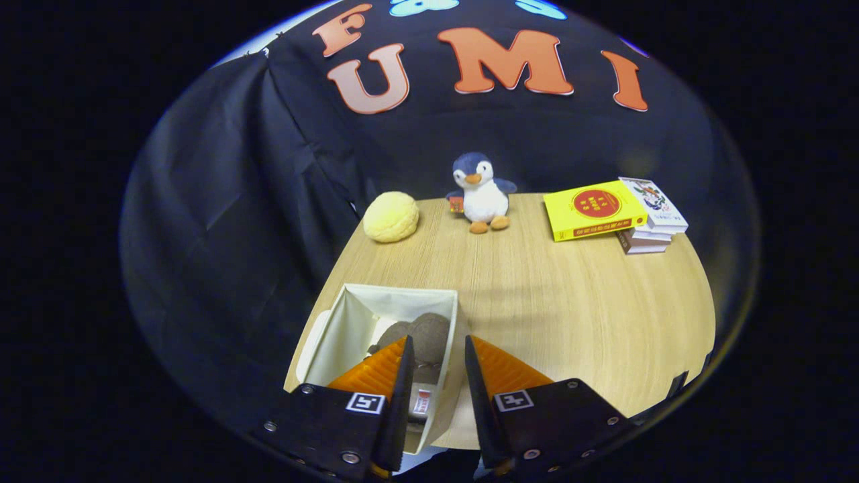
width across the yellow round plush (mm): 160
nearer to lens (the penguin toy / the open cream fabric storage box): open cream fabric storage box
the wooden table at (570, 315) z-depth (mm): 354
